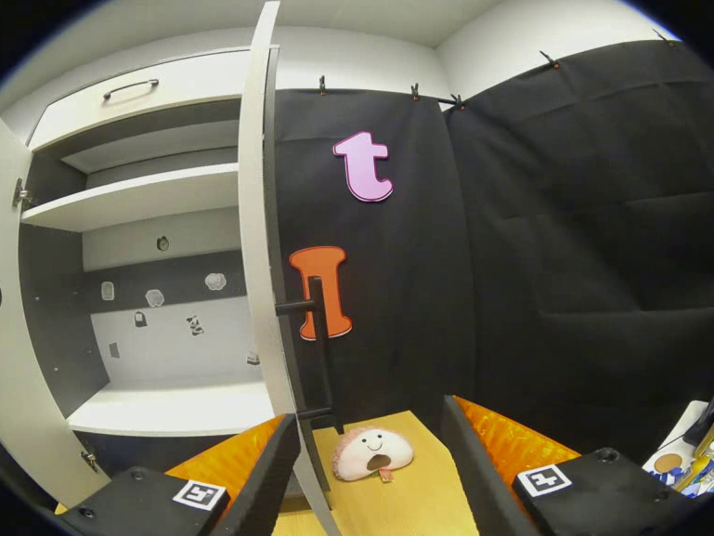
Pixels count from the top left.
(1) Of point column 581, row 422 and point column 415, row 506, which has the smaller depth?
Solution: point column 415, row 506
(2) Work out whether point column 422, row 251 or the plush toy located at column 372, row 452 is the more distant one.
Solution: point column 422, row 251
(3) Please tell me the depth of point column 569, row 411 as seen from the camera. Measure in cm. Number only.
Solution: 73.3
(4) Not the pixel distance, the real one: how far is the plush toy located at column 372, row 452 from point column 581, row 422? Measure in cm. Number only.
Solution: 75.5
